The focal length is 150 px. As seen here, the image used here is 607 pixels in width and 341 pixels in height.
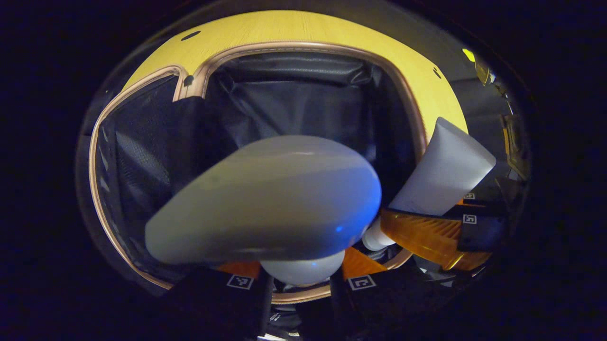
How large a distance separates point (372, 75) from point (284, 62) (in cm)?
11.4

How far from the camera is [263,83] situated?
14.9 centimetres

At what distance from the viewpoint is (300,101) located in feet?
0.552

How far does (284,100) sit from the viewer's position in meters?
0.163

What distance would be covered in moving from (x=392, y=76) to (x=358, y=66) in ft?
0.150

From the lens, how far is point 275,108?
0.164 meters

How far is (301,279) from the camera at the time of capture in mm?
87

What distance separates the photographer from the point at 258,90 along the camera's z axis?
151 mm

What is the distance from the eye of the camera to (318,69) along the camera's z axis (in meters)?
0.141

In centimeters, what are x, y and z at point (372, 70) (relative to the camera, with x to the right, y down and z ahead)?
(8.3, -15.0, 13.9)

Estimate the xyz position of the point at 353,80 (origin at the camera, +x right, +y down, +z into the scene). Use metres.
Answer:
(0.062, -0.139, 0.160)

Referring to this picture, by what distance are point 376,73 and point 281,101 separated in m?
0.133

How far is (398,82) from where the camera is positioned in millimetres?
129

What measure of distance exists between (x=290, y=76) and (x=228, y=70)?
0.243 feet
